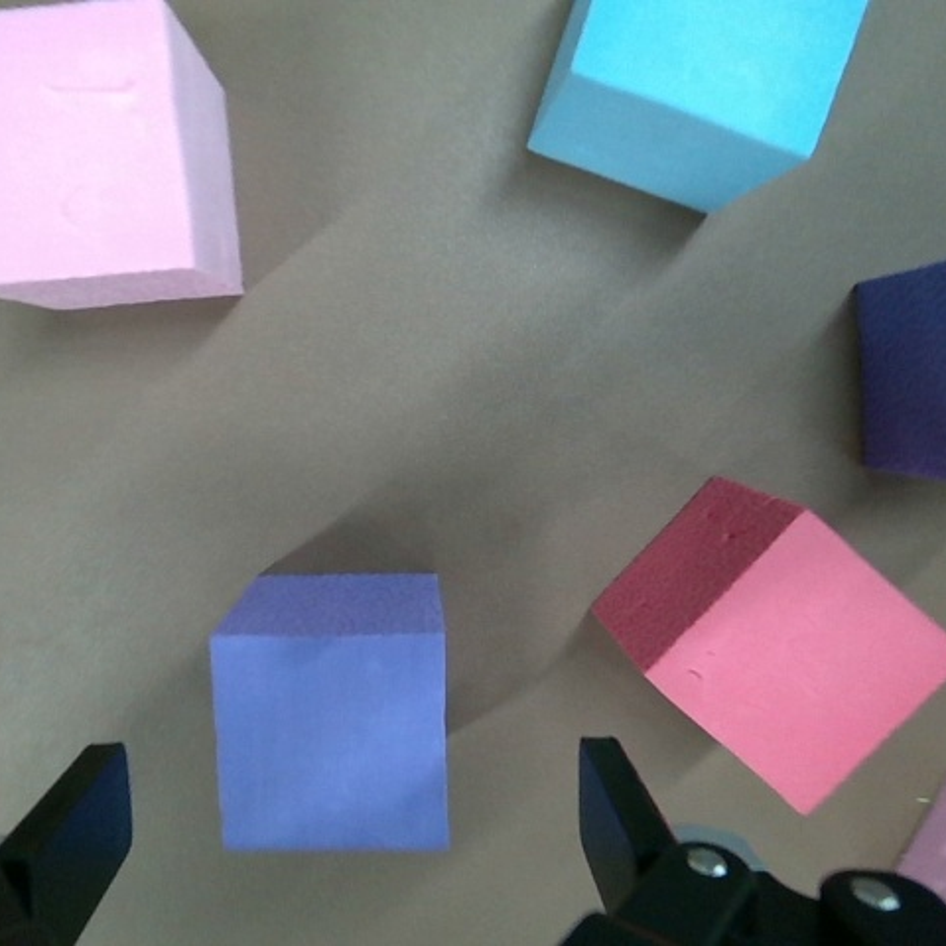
1. After a left-right mirror of this image, would the pink block seen at x=77, y=127 sit in the left or right half?
Right.
2. If air were blown at the purple block seen at x=328, y=661 from the outside inward toward the photo's middle, which way would the purple block seen at x=328, y=661 be pushed, left or right?
Right.
3. If someone behind the camera can't find the pink block seen at x=77, y=127, should I say check to the left or right of the purple block seen at x=328, y=661?
Left.
